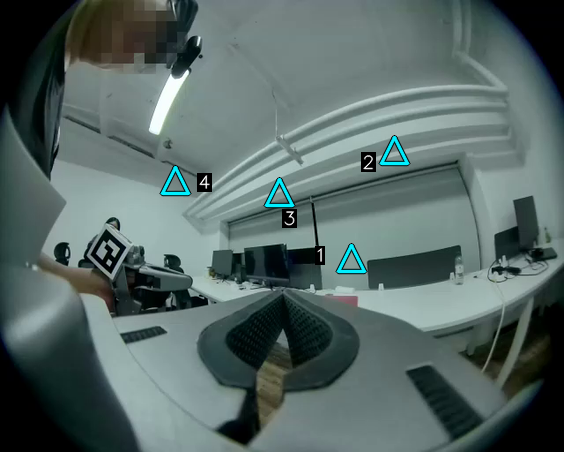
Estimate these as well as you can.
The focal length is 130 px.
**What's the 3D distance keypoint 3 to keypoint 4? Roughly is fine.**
around 2.6 m

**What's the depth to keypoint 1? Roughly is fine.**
around 1.3 m

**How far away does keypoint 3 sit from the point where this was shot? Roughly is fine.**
around 1.7 m

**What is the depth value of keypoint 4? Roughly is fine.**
around 2.5 m

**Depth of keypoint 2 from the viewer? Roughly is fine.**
around 1.0 m

